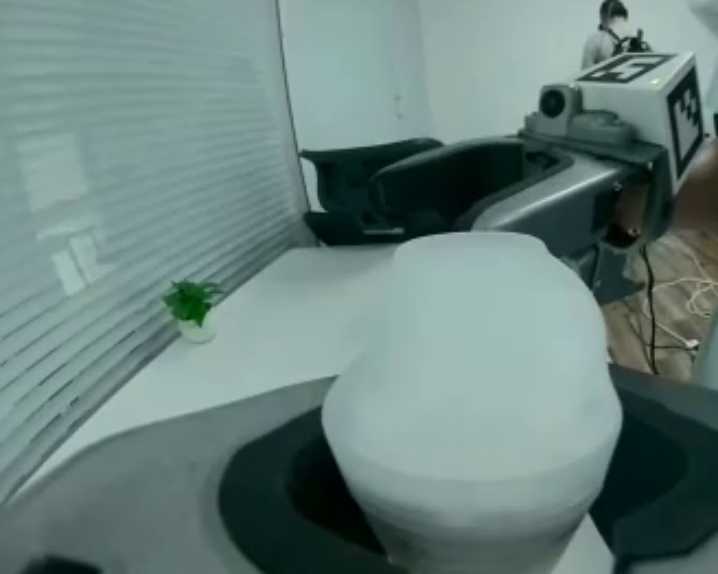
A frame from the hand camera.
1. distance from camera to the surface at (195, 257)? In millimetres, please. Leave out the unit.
607
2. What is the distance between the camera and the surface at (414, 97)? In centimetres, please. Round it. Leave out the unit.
203
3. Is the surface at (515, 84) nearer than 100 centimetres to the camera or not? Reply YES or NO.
NO
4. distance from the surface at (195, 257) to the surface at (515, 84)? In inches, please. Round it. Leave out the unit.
110
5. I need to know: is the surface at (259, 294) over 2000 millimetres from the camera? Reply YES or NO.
NO
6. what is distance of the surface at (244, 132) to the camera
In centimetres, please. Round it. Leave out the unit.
68
